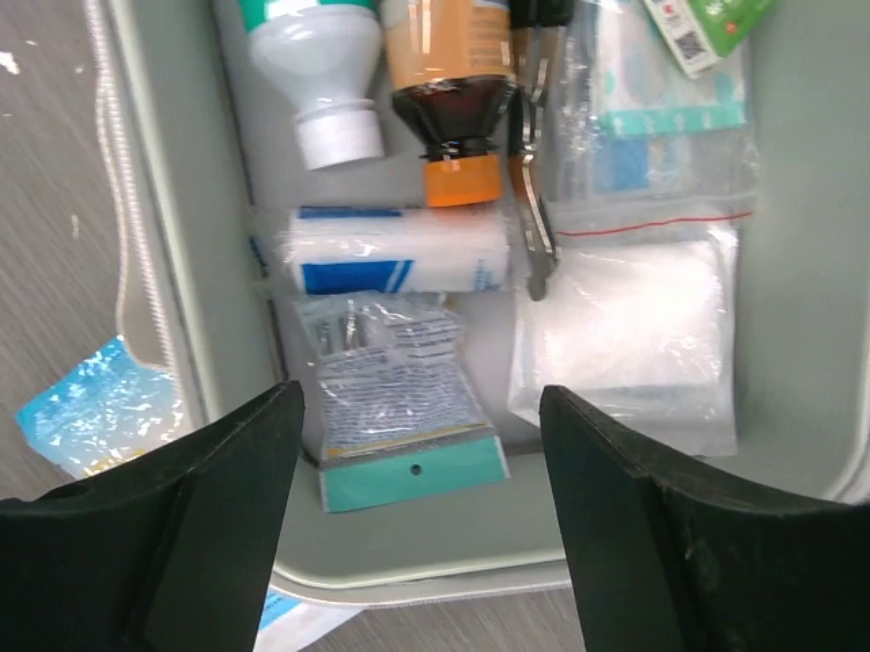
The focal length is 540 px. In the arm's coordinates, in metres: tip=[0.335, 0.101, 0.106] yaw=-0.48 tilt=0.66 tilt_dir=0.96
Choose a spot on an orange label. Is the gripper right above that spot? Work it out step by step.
Orange label: at (439, 40)
Spot straight below the gripper: (402, 330)
Offset right in the image ≈ 0.010 m
Offset up in the image ≈ 0.104 m
Image right, in the arm's axes = (cos(yaw), sin(yaw)) = (cos(-0.48), sin(-0.48)) = (0.887, -0.462)
Image up, in the arm's axes = (-sin(yaw), cos(yaw)) = (0.462, 0.887)
Move = offset right × image right + offset up × image up = 0.010 × (0.887, -0.462) + 0.104 × (0.462, 0.887) = (0.057, 0.088) m
New position = tip + move = (0.335, 0.101) + (0.057, 0.088) = (0.392, 0.189) m
Length of the move = √(0.057² + 0.088²) = 0.105 m
Lined up (within 0.02 m)? 0.105 ≥ 0.02, so no
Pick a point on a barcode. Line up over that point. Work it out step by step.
Barcode: at (689, 46)
Spot straight below the gripper: (402, 330)
Offset right in the image ≈ 0.098 m
Offset up in the image ≈ 0.106 m
Image right, in the arm's axes = (cos(yaw), sin(yaw)) = (cos(-0.48), sin(-0.48)) = (0.887, -0.462)
Image up, in the arm's axes = (-sin(yaw), cos(yaw)) = (0.462, 0.887)
Move = offset right × image right + offset up × image up = 0.098 × (0.887, -0.462) + 0.106 × (0.462, 0.887) = (0.136, 0.049) m
New position = tip + move = (0.335, 0.101) + (0.136, 0.049) = (0.471, 0.150) m
Length of the move = √(0.136² + 0.049²) = 0.145 m
Lined up before the move (within 0.02 m)? 0.145 ≥ 0.02, so no
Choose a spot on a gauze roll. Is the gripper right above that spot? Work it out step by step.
Gauze roll: at (333, 250)
Spot straight below the gripper: (402, 330)
Offset right in the image ≈ -0.026 m
Offset up in the image ≈ 0.037 m
Image right, in the arm's axes = (cos(yaw), sin(yaw)) = (cos(-0.48), sin(-0.48)) = (0.887, -0.462)
Image up, in the arm's axes = (-sin(yaw), cos(yaw)) = (0.462, 0.887)
Move = offset right × image right + offset up × image up = -0.026 × (0.887, -0.462) + 0.037 × (0.462, 0.887) = (-0.006, 0.045) m
New position = tip + move = (0.335, 0.101) + (-0.006, 0.045) = (0.329, 0.146) m
Length of the move = √((-0.006)² + 0.045²) = 0.045 m
Lined up (within 0.02 m)? 0.045 ≥ 0.02, so no
